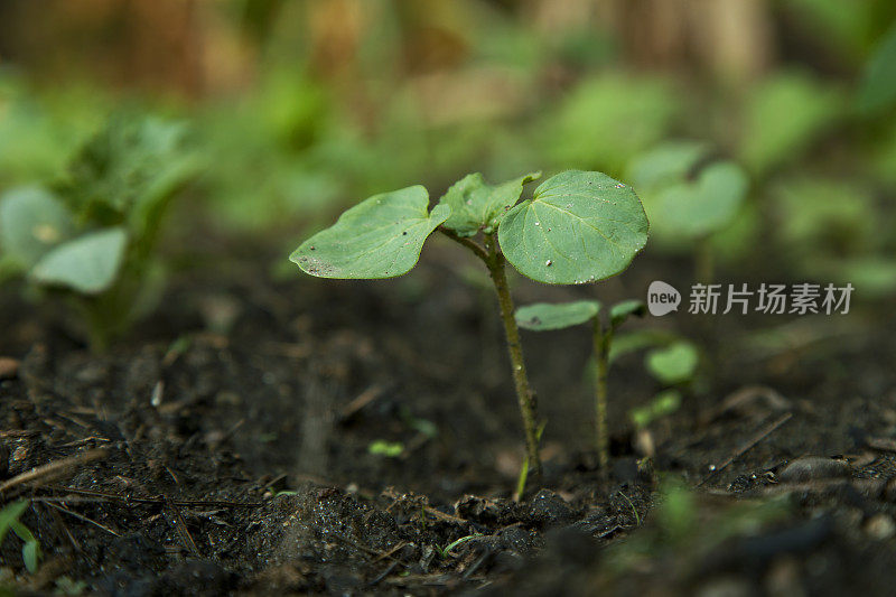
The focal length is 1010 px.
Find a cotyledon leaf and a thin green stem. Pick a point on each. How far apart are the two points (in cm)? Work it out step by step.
Cotyledon leaf: at (373, 238), depth ≈ 17.8 cm
Thin green stem: at (513, 343), depth ≈ 19.4 cm
Difference in the image plane ≈ 3.2 cm
Depth difference = 19.4 - 17.8 = 1.6 cm
Distance = sqrt(difference in the image plane^2 + depth difference^2) = sqrt(3.2^2 + 1.6^2) = 3.6 cm
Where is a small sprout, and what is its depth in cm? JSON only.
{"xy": [502, 241], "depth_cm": 17.2}
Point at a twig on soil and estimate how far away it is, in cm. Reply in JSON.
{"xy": [148, 501], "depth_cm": 18.5}
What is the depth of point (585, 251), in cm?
17.2
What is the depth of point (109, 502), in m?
0.183
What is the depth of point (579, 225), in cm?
17.4
